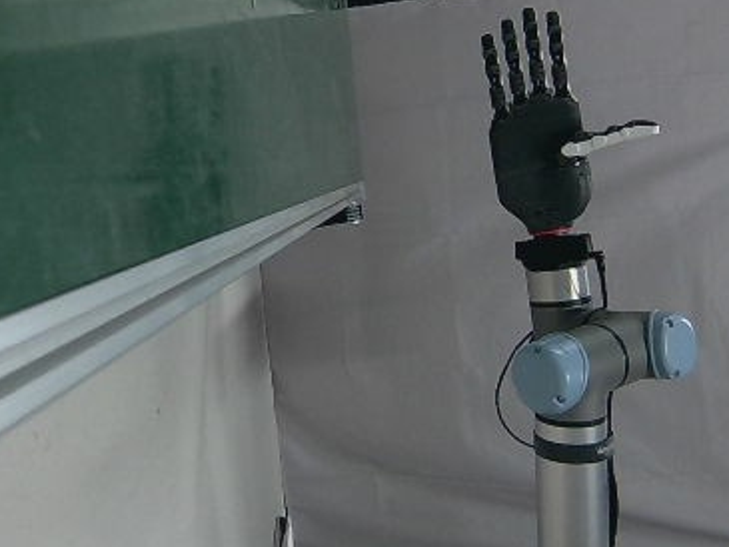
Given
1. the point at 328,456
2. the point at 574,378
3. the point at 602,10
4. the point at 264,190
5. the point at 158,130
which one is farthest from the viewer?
the point at 328,456

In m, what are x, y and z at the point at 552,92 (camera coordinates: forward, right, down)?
(1.096, 0.222, -0.215)

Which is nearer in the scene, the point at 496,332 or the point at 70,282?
the point at 70,282

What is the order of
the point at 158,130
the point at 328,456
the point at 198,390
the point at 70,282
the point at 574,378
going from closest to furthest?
the point at 70,282 → the point at 158,130 → the point at 574,378 → the point at 198,390 → the point at 328,456

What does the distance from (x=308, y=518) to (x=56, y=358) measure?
4.554 feet

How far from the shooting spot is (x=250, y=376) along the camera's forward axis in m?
1.328

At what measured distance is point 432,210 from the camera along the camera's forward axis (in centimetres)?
143.0

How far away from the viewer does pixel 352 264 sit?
1.449 metres

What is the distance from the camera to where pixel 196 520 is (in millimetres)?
996

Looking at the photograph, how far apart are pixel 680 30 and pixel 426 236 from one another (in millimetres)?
485

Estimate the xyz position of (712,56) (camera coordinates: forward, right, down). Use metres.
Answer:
(1.382, 0.516, -0.323)

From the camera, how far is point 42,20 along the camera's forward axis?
0.177 meters

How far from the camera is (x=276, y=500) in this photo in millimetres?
1446

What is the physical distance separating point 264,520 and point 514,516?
40.2 centimetres

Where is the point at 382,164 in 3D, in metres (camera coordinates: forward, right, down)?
(1.426, 0.028, -0.169)

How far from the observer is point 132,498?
800mm

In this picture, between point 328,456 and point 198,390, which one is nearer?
point 198,390

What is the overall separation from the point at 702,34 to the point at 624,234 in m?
0.318

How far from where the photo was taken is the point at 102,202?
0.205 metres

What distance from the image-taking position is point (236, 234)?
35.3 cm

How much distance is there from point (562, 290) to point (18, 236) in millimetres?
962

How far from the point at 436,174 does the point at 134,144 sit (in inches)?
47.60
